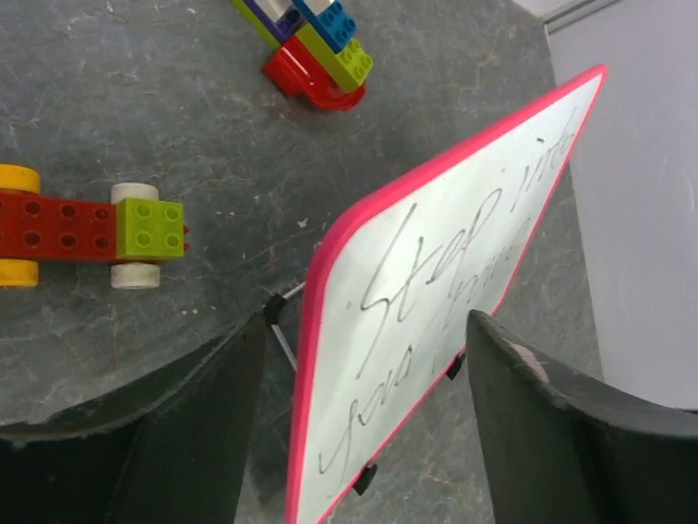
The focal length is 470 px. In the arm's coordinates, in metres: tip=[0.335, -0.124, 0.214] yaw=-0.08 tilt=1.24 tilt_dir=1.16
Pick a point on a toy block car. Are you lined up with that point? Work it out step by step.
Toy block car: pixel (23, 228)
Where the gripper would land if lowered straight down: (315, 328)
Offset right in the image: about -0.075 m
Offset up in the image: about 0.056 m
Image right, in the arm's axes = (cos(yaw), sin(yaw)) = (cos(-0.08), sin(-0.08)) = (0.997, -0.080)
Image up, in the arm's axes = (-sin(yaw), cos(yaw)) = (0.080, 0.997)
Move = offset right * image right + offset up * image up = -0.075 * (0.997, -0.080) + 0.056 * (0.080, 0.997) = (-0.070, 0.062) m
Target = tip + move = (0.335, -0.124) + (-0.070, 0.062) = (0.265, -0.062) m
Distance to move = sqrt((-0.070)^2 + 0.062^2) = 0.094 m
Lined up (within 0.02 m)? 0.094 >= 0.02, so no
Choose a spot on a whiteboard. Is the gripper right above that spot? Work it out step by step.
Whiteboard: pixel (418, 255)
Where the gripper would land if lowered straight down: (315, 328)
Offset right in the image: about 0.065 m
Offset up in the image: about 0.038 m
Image right, in the arm's axes = (cos(yaw), sin(yaw)) = (cos(-0.08), sin(-0.08)) = (0.997, -0.080)
Image up, in the arm's axes = (-sin(yaw), cos(yaw)) = (0.080, 0.997)
Move = offset right * image right + offset up * image up = 0.065 * (0.997, -0.080) + 0.038 * (0.080, 0.997) = (0.068, 0.033) m
Target = tip + move = (0.335, -0.124) + (0.068, 0.033) = (0.403, -0.091) m
Distance to move = sqrt(0.068^2 + 0.033^2) = 0.076 m
Lined up (within 0.02 m)? 0.076 >= 0.02, so no
